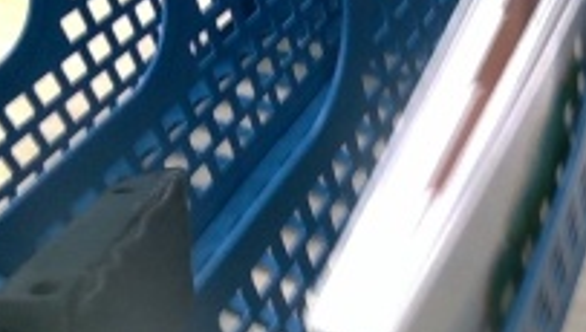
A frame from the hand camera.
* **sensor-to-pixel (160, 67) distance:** 259 mm
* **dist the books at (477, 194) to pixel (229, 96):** 191 mm
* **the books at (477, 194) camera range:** 123 mm
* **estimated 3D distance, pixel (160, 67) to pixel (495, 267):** 167 mm
